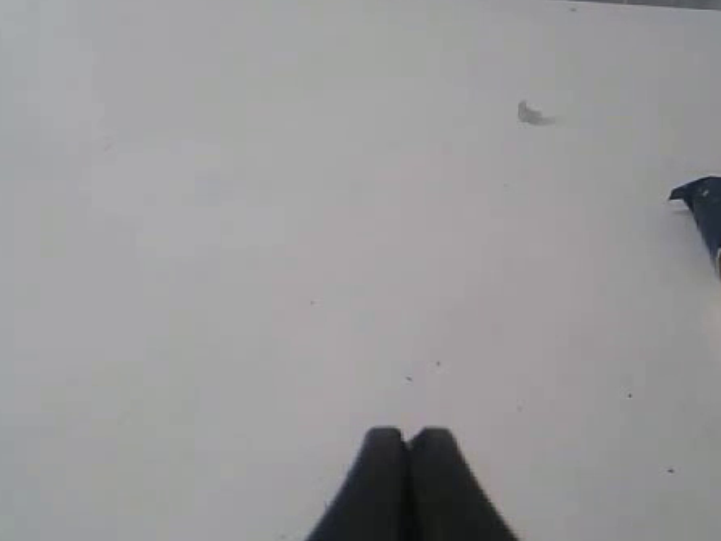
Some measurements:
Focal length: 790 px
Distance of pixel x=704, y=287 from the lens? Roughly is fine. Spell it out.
Thirty-eight centimetres.
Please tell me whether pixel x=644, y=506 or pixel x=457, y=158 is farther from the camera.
Pixel x=457, y=158.
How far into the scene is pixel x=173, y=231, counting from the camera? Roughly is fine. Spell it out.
Forty-one centimetres.
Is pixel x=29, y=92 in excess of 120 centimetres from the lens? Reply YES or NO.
NO.
